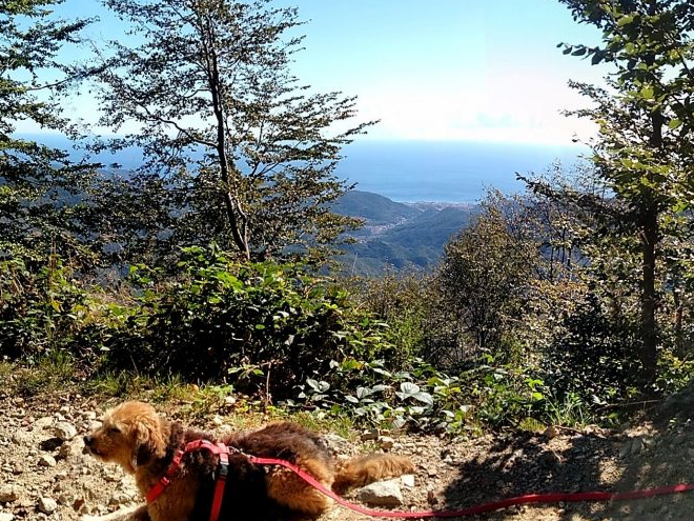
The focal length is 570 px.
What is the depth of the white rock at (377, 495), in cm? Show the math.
Edge pixels: (358, 498), (402, 492)
Physical span ~ 23.9 cm
Span in the image = sqrt((402 - 358)**2 + (498 - 492)**2) = 44 px
Depth = focal length * physical span / span in the image = 570 * 23.9 / 44 = 309.6 cm
